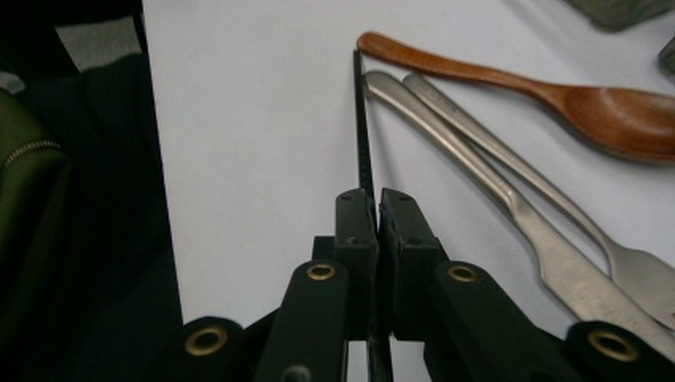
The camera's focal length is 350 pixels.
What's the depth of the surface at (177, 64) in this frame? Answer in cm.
23.2cm.
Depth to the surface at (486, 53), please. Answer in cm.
20.1cm.
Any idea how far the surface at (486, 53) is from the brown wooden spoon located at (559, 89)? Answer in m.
0.050m.
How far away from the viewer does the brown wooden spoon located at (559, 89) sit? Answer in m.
0.168m.
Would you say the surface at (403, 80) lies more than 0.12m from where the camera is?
Yes.
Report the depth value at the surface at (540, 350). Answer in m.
0.049m.
